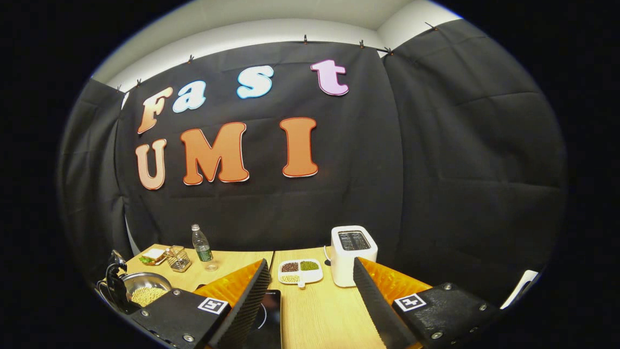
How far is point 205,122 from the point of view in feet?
2.29

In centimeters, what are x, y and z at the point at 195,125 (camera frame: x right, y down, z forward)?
(-56.5, -28.5, 68.7)

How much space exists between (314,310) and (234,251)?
0.52 meters

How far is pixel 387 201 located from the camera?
82.7 cm

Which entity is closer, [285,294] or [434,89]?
[285,294]

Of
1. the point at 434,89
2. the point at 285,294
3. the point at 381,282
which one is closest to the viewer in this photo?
the point at 381,282

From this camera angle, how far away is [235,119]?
2.365 ft

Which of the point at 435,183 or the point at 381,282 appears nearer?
the point at 381,282

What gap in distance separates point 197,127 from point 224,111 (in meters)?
0.17

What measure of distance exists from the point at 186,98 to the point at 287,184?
770 millimetres

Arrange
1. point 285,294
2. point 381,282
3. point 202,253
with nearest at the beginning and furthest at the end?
1. point 381,282
2. point 285,294
3. point 202,253

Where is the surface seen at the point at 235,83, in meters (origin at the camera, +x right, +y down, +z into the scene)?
(-0.378, -0.532, 0.711)

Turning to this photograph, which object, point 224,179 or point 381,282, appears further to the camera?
point 224,179

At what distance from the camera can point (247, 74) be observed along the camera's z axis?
0.72 m

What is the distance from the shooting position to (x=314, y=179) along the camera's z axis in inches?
30.71

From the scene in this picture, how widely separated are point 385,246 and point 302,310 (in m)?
0.69

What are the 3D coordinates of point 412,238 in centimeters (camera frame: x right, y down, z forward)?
(53.1, 36.1, 72.2)

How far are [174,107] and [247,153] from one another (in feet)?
1.81

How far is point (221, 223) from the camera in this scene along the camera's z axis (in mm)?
726

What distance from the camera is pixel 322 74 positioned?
30.38 inches

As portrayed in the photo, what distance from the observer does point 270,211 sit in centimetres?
75.6

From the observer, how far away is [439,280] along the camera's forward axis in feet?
1.68

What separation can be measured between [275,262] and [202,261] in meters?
0.29
